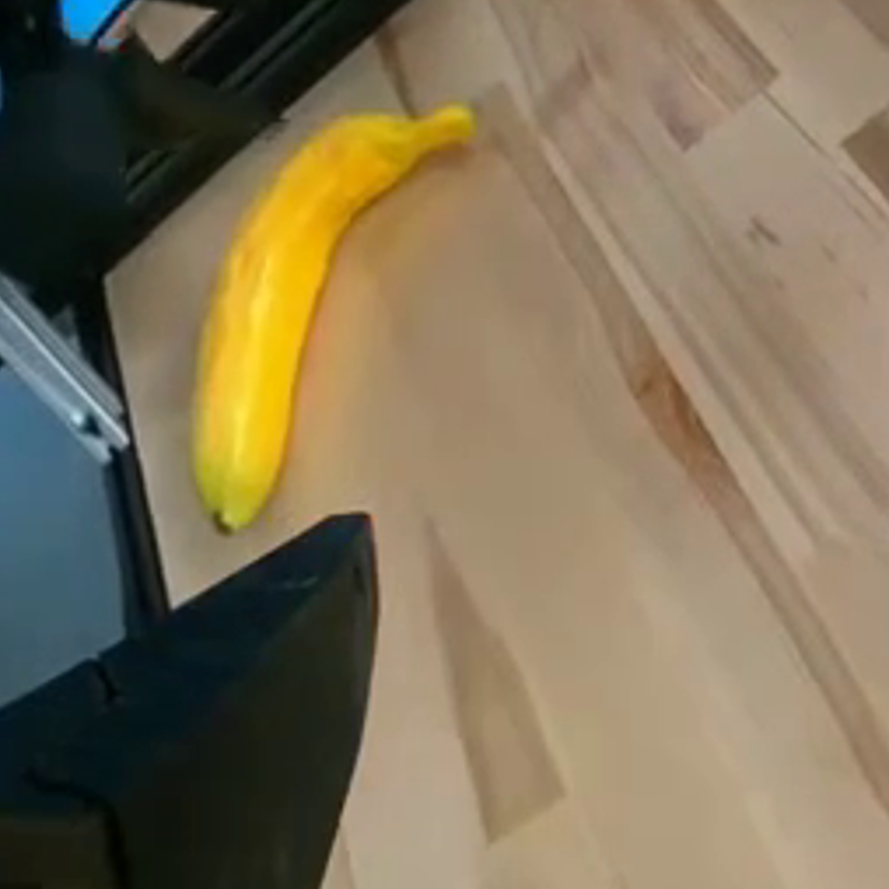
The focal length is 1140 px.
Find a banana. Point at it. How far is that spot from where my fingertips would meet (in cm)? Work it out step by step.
Where the fingertips would meet: at (710, 554), depth ≈ 10.9 cm
Banana: at (358, 155), depth ≈ 46.5 cm
Forward = object depth - fingertip depth = 46.5 - 10.9 = 35.6 cm
Right of the fingertips ≈ -10.9 cm
Down from the fingertips ≈ -10.3 cm
Total distance = sqrt(forward^2 + right^2 + down^2) = sqrt(35.6^2 + (-10.9)^2 + (-10.3)^2) = 38.6 cm
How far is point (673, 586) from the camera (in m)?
0.35
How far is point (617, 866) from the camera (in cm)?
32.3
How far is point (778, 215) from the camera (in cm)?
38.2
